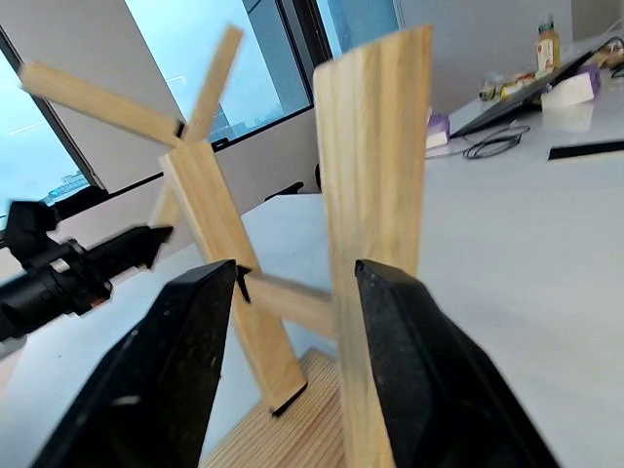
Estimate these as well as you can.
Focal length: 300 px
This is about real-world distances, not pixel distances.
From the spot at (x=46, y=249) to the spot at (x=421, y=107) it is 278 mm.
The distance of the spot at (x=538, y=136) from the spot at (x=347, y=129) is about 700 mm.
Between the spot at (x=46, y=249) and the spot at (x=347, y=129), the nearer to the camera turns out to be the spot at (x=347, y=129).
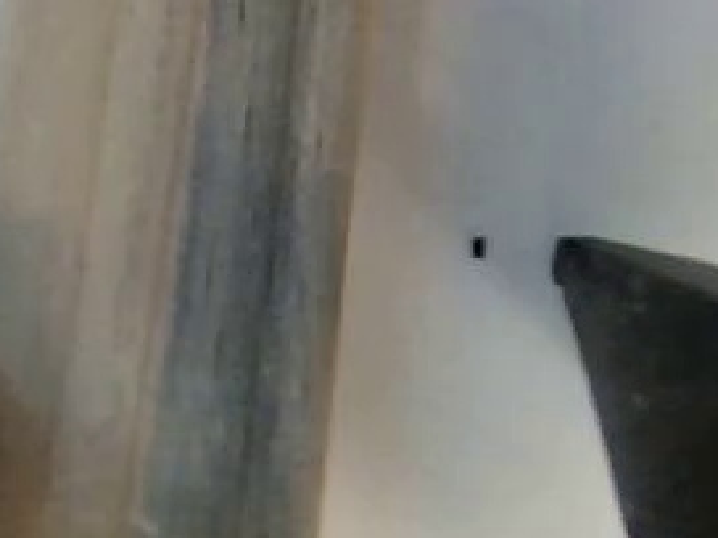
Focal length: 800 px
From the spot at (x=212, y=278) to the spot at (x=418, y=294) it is 32 mm.
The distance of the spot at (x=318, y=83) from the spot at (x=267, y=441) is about 37 mm.
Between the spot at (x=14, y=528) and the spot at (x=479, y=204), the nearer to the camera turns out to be the spot at (x=14, y=528).
